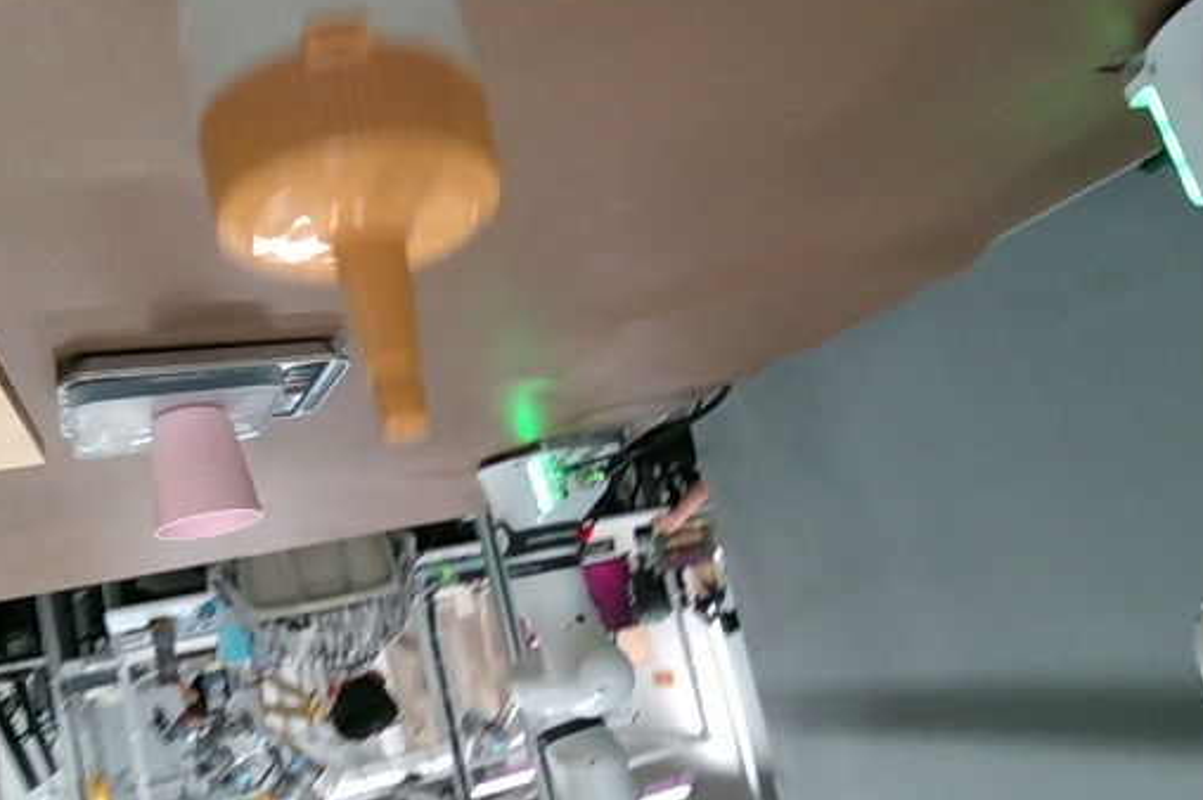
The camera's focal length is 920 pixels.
gripper aperture needed for the pink cup?

Approx. 64 mm

What's the span of the pink cup along its longest direction?

Approx. 94 mm

distance from camera to the pink cup?

Approx. 637 mm

